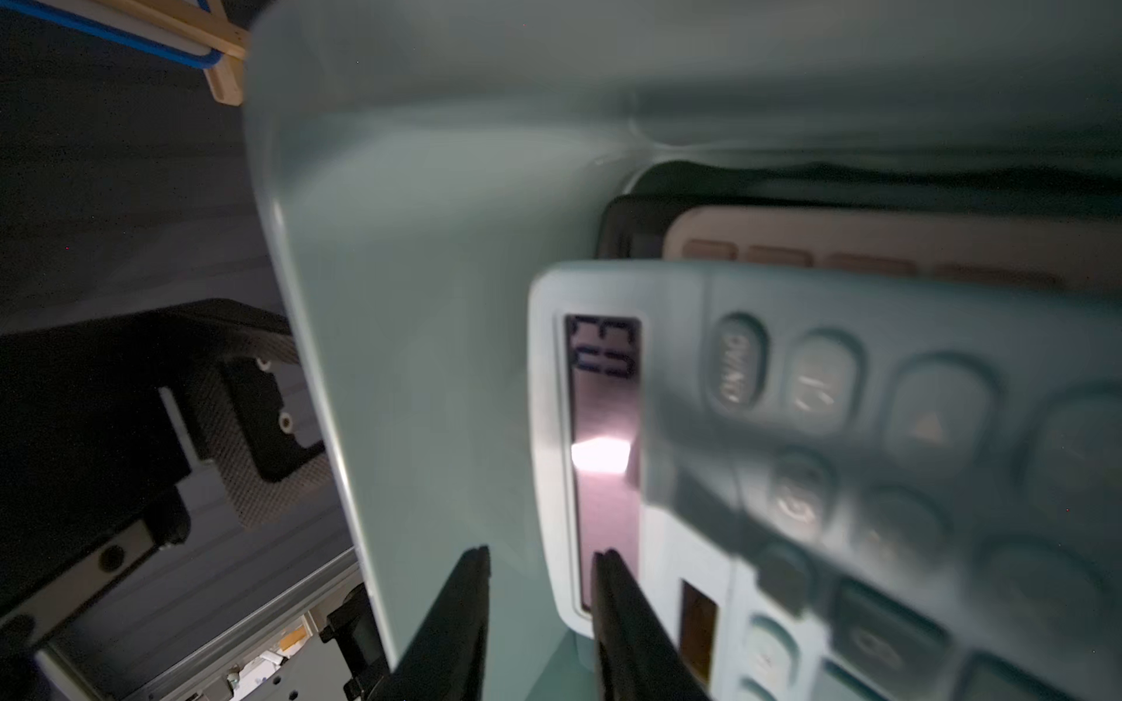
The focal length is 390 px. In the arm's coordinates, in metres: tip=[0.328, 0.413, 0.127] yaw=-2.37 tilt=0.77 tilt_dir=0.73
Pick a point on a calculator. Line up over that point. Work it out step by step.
Calculator: at (835, 448)
Spot straight below the gripper: (601, 514)
Offset right in the image ≈ 0.043 m
Offset up in the image ≈ 0.041 m
Image right, in the arm's axes = (cos(yaw), sin(yaw)) = (cos(-2.37), sin(-2.37)) = (-0.717, -0.697)
Image up, in the arm's axes = (-sin(yaw), cos(yaw)) = (0.697, -0.717)
Move = offset right * image right + offset up * image up = 0.043 * (-0.717, -0.697) + 0.041 * (0.697, -0.717) = (-0.002, -0.059) m
Goal = tip + move = (0.328, 0.413) + (-0.002, -0.059) = (0.326, 0.354) m
Length of the move = sqrt((-0.002)^2 + (-0.059)^2) = 0.059 m
Lined up to begin with (within 0.02 m)? 0.059 >= 0.02, so no
